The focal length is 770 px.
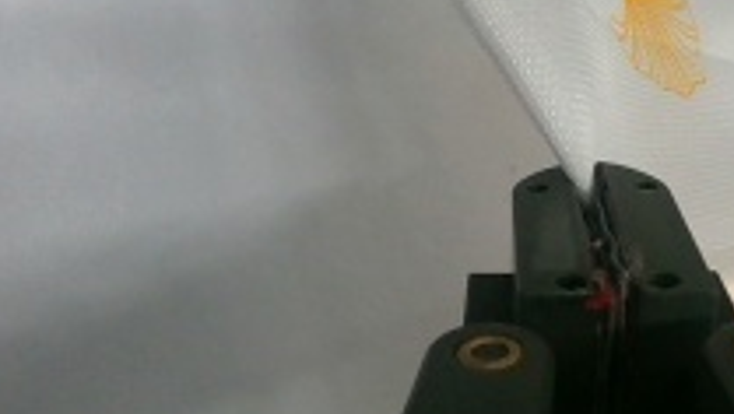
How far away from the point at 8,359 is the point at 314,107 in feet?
0.234

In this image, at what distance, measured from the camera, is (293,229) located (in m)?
0.149

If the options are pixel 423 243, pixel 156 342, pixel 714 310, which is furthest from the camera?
pixel 423 243

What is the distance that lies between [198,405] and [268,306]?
0.068 feet

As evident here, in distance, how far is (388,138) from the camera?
6.62 inches

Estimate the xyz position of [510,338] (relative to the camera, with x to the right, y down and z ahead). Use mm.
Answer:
(15, 13, 75)

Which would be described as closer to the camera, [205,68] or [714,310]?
[714,310]

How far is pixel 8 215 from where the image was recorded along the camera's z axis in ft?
0.409

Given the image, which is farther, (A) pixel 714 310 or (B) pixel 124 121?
(B) pixel 124 121

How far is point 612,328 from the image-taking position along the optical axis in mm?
83

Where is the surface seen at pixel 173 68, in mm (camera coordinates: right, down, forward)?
(-34, -25, 147)

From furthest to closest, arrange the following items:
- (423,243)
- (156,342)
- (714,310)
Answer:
(423,243)
(156,342)
(714,310)

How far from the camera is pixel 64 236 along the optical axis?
0.128 meters

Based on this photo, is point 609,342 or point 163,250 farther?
point 163,250

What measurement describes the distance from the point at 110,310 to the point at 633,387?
0.273 feet

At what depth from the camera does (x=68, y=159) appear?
0.132 m

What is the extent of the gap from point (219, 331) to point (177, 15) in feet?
0.196

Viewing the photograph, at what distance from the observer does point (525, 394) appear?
6.7cm

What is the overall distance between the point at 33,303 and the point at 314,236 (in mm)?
48

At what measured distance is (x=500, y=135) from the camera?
187 millimetres

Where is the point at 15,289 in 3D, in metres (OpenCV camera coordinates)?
(-0.050, 0.012, 0.122)

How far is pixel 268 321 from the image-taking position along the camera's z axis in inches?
5.53

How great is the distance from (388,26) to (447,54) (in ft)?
0.056
